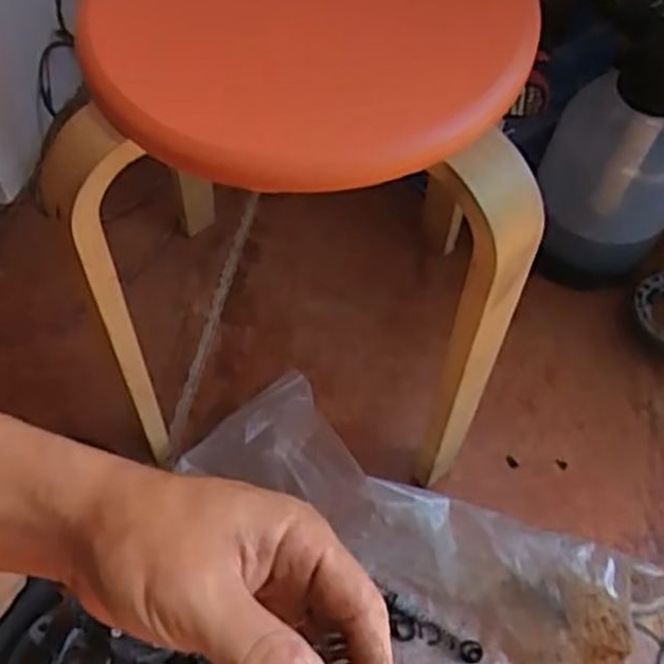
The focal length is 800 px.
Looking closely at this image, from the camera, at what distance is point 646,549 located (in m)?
0.771

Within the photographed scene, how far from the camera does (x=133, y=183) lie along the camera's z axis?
3.070 ft

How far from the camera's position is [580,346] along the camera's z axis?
87.5 cm

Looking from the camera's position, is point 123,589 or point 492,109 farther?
point 492,109

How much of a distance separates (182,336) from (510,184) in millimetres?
488

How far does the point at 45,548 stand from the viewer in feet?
0.931

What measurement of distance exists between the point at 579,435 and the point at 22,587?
1.796ft

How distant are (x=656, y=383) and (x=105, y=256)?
23.41 inches

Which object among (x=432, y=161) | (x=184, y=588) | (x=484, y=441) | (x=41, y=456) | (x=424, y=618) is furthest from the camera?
(x=484, y=441)

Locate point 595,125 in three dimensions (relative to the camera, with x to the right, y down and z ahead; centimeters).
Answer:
(25.7, -20.3, 79.0)

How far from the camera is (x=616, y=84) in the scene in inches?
29.80

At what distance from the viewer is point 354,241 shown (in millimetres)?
944

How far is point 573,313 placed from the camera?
894mm

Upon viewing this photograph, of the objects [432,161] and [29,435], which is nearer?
[29,435]

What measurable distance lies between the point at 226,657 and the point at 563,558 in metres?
0.508

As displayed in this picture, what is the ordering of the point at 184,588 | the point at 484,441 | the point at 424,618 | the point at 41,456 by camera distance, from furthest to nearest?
the point at 484,441, the point at 424,618, the point at 41,456, the point at 184,588

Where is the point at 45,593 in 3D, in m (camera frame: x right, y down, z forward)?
(-0.249, 0.226, 0.688)

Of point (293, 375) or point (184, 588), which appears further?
point (293, 375)

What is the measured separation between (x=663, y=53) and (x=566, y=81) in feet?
0.513

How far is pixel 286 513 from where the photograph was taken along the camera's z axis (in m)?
0.281

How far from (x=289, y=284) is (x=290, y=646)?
67.0 centimetres

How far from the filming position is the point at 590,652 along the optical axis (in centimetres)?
69.4

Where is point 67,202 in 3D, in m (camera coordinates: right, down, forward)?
(-0.160, -0.078, 0.464)
